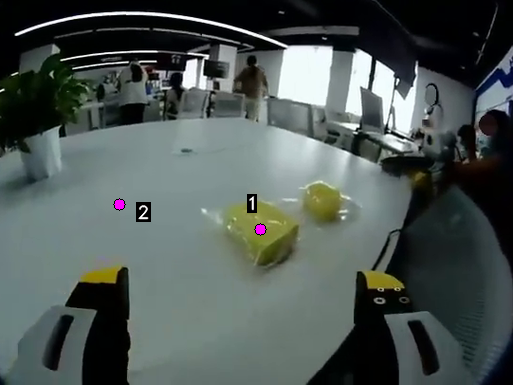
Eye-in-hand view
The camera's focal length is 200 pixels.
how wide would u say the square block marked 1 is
around 10.0 cm
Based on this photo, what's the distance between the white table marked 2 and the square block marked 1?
around 24.7 cm
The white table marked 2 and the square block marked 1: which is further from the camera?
the white table
